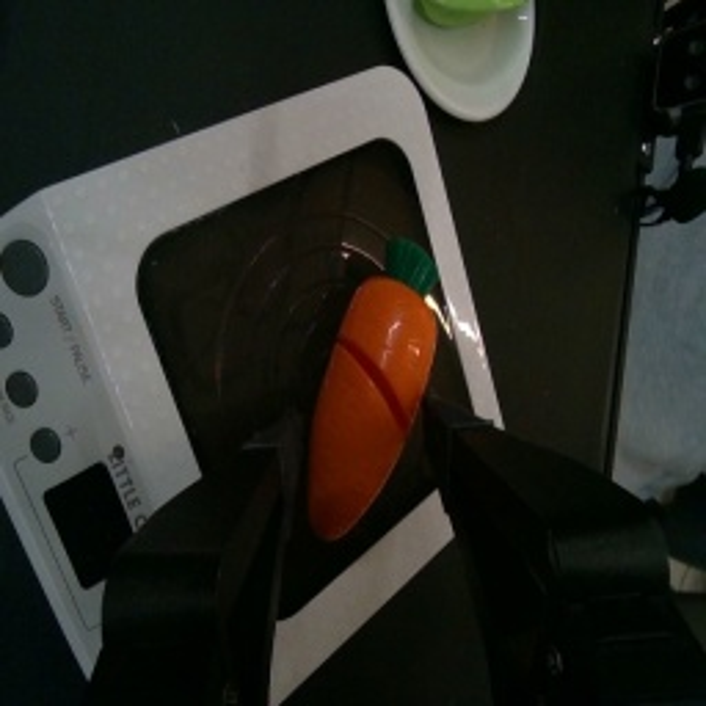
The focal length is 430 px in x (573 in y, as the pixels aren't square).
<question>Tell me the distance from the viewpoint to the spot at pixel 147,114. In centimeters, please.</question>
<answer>17.1 centimeters.</answer>
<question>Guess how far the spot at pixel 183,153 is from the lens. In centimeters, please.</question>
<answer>14.6 centimeters.</answer>
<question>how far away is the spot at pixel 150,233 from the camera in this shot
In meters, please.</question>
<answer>0.141 meters.</answer>
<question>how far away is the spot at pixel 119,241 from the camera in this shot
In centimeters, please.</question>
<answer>13.7 centimeters.</answer>
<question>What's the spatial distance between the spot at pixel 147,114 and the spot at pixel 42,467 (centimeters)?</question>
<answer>10.7 centimeters.</answer>
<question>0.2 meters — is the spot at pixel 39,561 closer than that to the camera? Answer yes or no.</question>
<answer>Yes.</answer>
